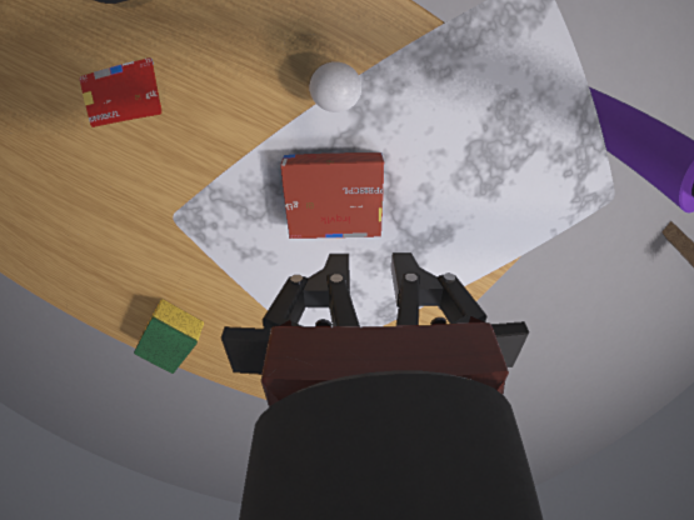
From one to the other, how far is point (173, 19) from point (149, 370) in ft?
6.804

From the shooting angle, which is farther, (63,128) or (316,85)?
(63,128)

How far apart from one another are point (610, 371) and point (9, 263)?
117.28 inches

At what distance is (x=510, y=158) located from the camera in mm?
314

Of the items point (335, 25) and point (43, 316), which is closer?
point (335, 25)

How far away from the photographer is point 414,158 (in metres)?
0.315

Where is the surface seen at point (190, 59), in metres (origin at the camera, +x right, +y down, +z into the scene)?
(-0.130, -0.165, 0.252)

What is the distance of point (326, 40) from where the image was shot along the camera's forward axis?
9.85 inches

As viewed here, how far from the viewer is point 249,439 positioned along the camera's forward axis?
2.347 m

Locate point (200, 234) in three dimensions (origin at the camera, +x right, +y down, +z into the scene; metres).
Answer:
(-0.153, -0.025, 0.361)

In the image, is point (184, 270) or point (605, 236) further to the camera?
point (605, 236)

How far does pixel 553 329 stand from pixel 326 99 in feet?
6.052

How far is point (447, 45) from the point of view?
0.827 ft

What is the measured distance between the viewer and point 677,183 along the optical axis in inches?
12.41

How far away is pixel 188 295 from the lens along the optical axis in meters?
0.416

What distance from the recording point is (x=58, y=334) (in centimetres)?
169.4

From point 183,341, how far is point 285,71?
1.086ft

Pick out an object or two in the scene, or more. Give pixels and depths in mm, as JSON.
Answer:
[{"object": "card", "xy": [121, 93], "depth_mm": 263}, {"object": "ball", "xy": [335, 86], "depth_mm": 238}, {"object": "box", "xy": [333, 194], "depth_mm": 310}, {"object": "sponge", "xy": [169, 336], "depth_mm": 408}]
